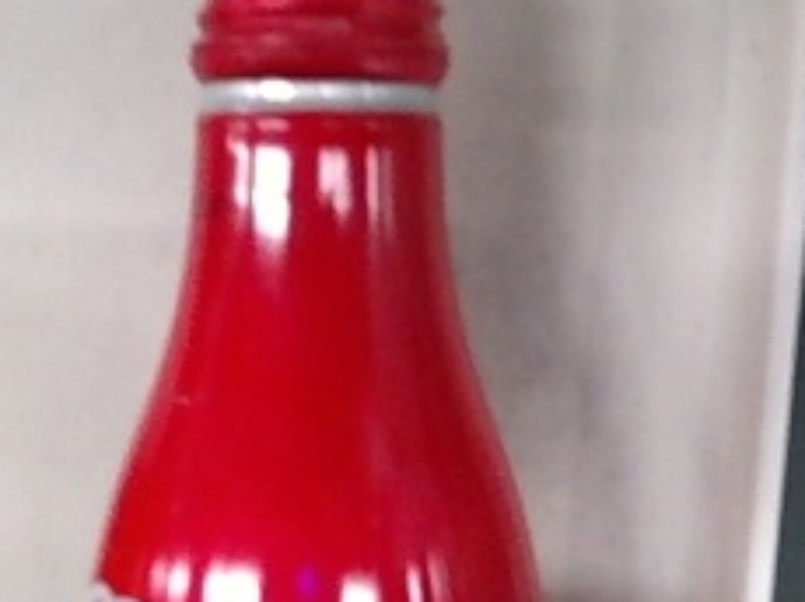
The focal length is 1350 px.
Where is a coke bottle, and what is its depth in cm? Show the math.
Position in the image: (316, 579)
Edges: (120, 481), (512, 481)
Apparent span = 512 - 120 = 392 px
Physical span ~ 4.3 cm
Distance from the camera = focal length * physical span / apparent span = 1350 * 4.3 / 392 = 14.8 cm
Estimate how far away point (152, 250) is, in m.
0.190
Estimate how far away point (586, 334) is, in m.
0.182
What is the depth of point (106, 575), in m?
0.148
